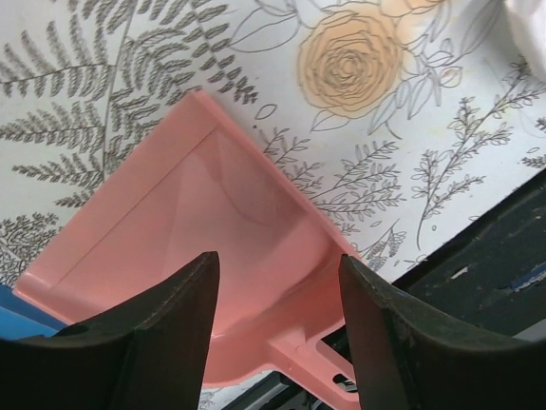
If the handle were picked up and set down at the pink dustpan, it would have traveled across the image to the left.
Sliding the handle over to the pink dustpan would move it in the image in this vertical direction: up.
